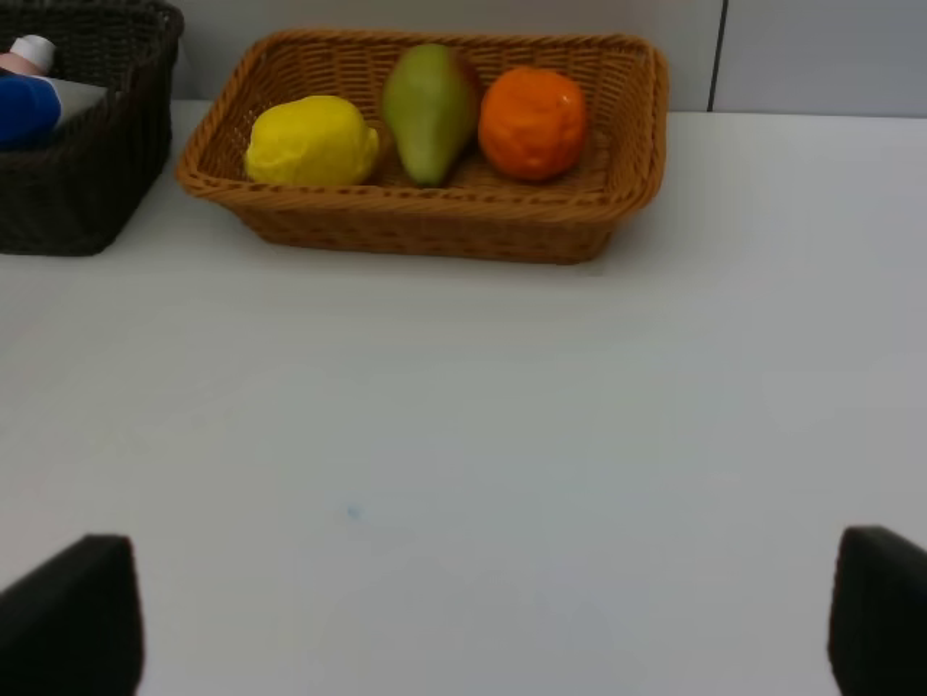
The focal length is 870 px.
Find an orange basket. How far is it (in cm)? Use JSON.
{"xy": [435, 232], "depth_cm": 54.8}
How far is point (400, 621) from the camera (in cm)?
40.3
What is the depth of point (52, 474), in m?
0.479
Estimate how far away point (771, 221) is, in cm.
57.6
